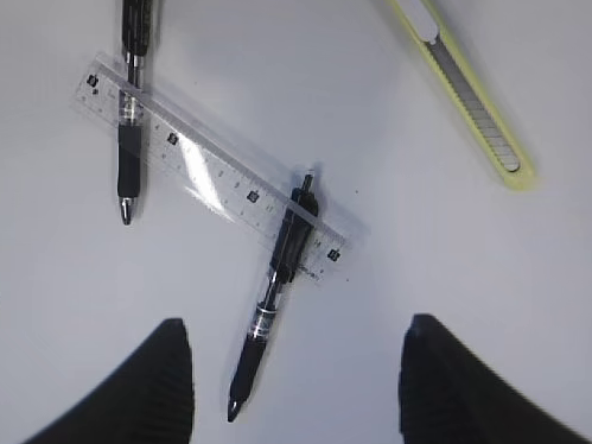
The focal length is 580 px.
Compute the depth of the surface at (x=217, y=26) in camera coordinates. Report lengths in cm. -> 28.6 centimetres.
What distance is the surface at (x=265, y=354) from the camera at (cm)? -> 32.2 centimetres.
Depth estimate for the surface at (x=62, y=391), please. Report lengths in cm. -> 35.6 centimetres.
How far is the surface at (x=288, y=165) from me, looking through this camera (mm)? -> 295 millimetres.
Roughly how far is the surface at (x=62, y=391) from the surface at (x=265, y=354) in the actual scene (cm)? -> 13.2 centimetres.
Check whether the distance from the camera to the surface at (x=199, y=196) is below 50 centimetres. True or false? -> True.
